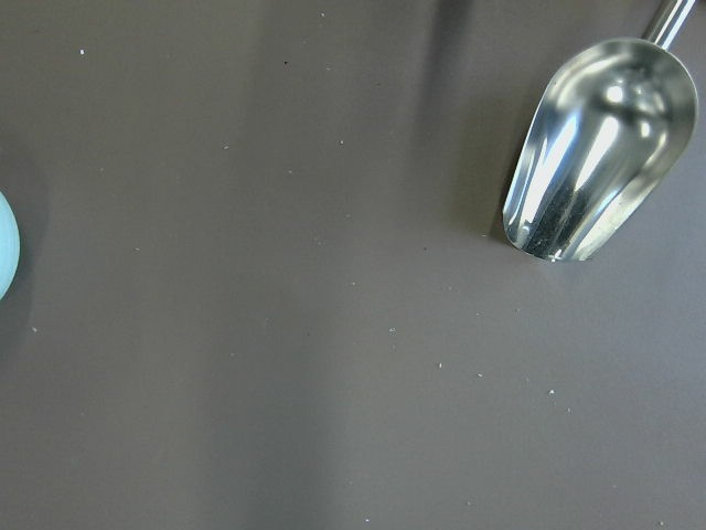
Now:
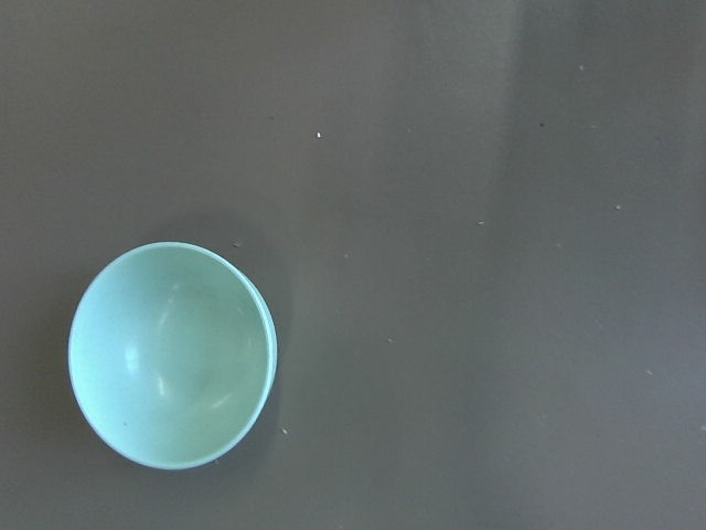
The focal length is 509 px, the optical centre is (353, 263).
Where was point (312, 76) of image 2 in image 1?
out of view
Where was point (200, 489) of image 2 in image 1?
out of view
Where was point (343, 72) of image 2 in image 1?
out of view
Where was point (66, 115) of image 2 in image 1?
out of view
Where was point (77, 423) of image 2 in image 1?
out of view
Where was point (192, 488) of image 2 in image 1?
out of view
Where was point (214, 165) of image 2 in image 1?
out of view
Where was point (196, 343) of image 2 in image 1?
out of view
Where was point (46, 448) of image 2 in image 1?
out of view
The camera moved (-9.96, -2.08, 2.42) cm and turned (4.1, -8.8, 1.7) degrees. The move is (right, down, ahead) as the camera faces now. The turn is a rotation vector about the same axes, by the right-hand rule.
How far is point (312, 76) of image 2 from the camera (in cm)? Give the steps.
In image 1: out of view, so can't triangulate
Depth by eye ≈ 38.5 cm
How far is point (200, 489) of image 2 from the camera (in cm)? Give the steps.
In image 1: out of view, so can't triangulate
Depth by eye ≈ 36.9 cm
